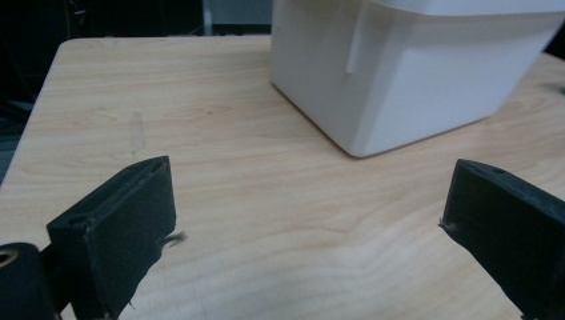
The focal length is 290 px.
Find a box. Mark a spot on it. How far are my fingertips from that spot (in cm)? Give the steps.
Where the fingertips would meet: at (307, 179), depth ≈ 11.4 cm
Box: at (412, 66), depth ≈ 19.4 cm
Forward = object depth − fingertip depth = 19.4 − 11.4 = 8.0 cm
Right of the fingertips ≈ 7.8 cm
Down from the fingertips ≈ -7.1 cm
Straight-line distance = √(forward² + right² + down²) = √(8.0² + 7.8² + (-7.1)²) = 13.2 cm
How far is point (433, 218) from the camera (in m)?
0.203
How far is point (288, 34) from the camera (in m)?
0.258
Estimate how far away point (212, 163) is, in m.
0.221
